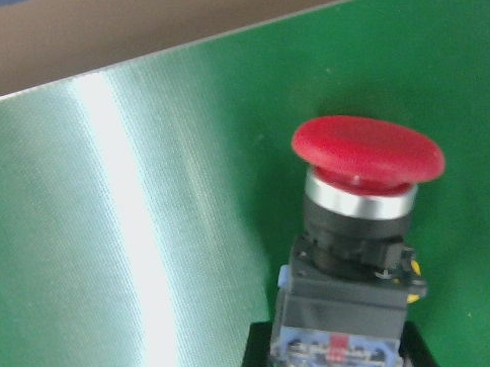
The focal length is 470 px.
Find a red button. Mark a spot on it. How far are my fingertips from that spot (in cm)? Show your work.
Where the fingertips would meet: pixel (332, 352), depth ≈ 16.0 cm
Red button: pixel (372, 157), depth ≈ 11.7 cm
Forward = object depth - fingertip depth = 11.7 - 16.0 = -4.3 cm
Right of the fingertips ≈ 0.7 cm
Down from the fingertips ≈ -6.5 cm
Straight-line distance = sqrt(forward^2 + right^2 + down^2) = sqrt((-4.3)^2 + 0.7^2 + (-6.5)^2) = 7.8 cm
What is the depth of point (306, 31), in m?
0.129
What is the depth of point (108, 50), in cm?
19.7
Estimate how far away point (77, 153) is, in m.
0.141
